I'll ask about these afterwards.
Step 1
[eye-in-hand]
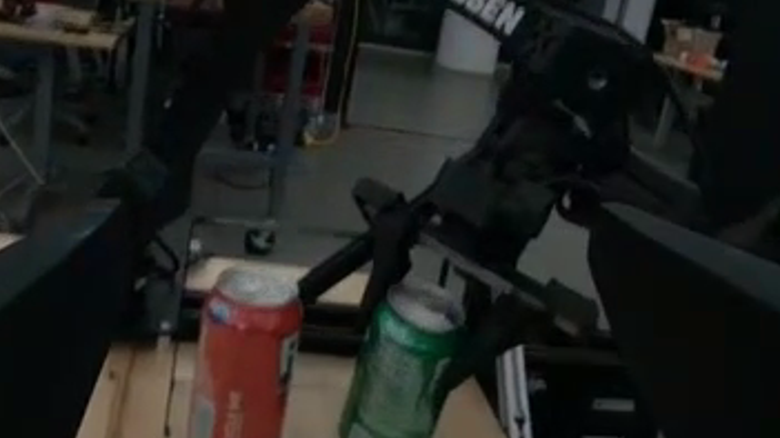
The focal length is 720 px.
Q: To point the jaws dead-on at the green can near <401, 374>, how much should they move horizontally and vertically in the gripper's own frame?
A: right by 53 mm; down by 265 mm
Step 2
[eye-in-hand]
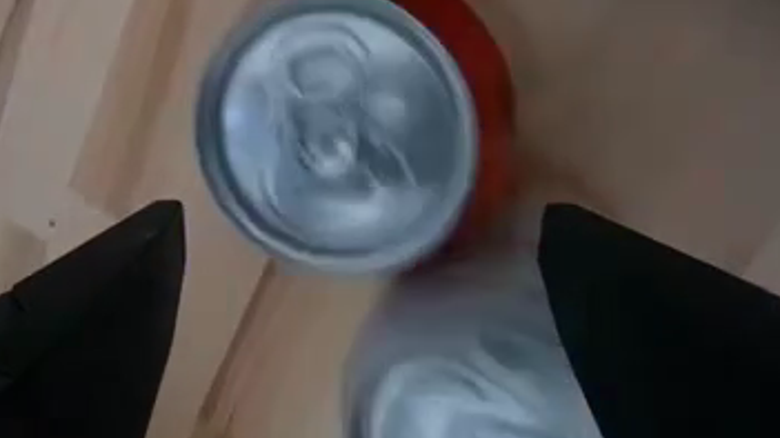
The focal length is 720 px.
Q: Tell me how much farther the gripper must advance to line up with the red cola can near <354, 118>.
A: 35 mm
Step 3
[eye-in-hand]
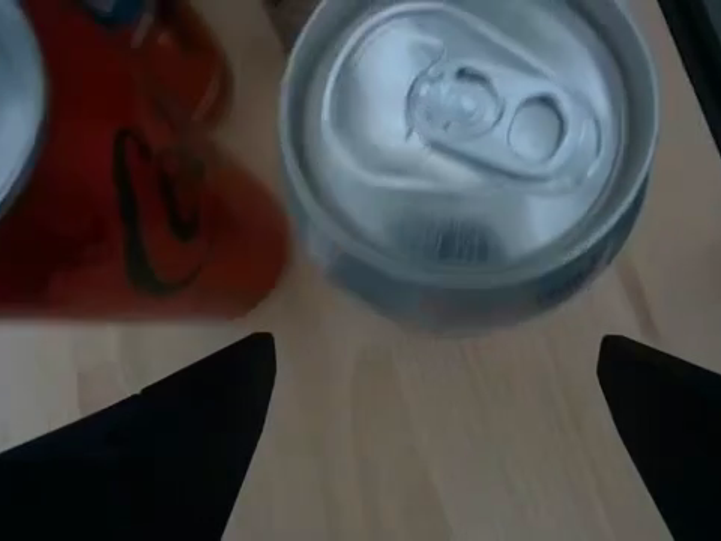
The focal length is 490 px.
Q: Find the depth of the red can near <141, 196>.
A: 97 mm
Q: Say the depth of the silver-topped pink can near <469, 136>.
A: 78 mm
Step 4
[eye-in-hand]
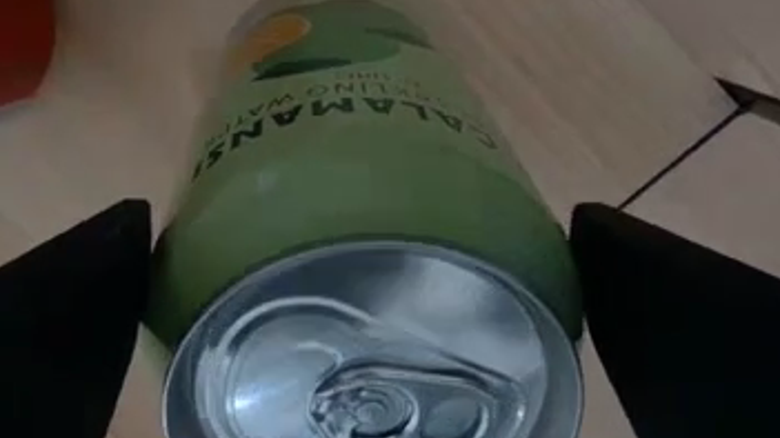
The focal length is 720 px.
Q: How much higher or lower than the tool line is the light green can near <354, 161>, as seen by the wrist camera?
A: up by 18 mm
